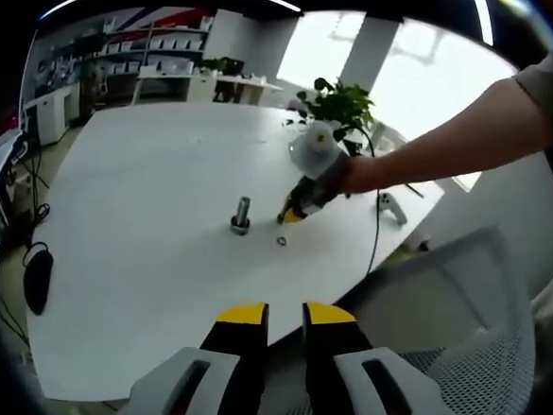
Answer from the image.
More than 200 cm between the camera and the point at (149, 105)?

No.

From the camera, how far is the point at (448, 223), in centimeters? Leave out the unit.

176.4

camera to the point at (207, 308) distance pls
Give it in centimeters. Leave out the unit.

23.5

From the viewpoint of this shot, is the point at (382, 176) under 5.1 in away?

No.

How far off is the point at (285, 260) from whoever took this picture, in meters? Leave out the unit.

0.339

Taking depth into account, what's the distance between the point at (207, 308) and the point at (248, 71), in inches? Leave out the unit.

215.9

